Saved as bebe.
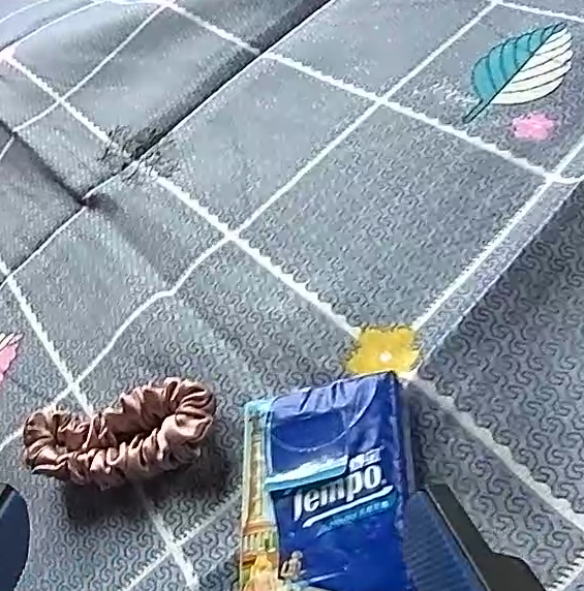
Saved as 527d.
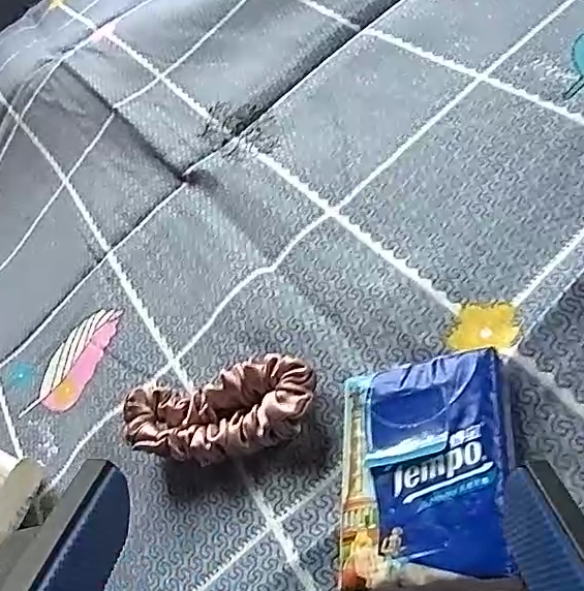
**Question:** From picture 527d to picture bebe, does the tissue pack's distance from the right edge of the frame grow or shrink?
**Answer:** grow

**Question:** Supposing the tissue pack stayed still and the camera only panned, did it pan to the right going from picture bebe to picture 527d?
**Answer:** no

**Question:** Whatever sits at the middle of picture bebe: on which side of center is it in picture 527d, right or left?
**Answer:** right

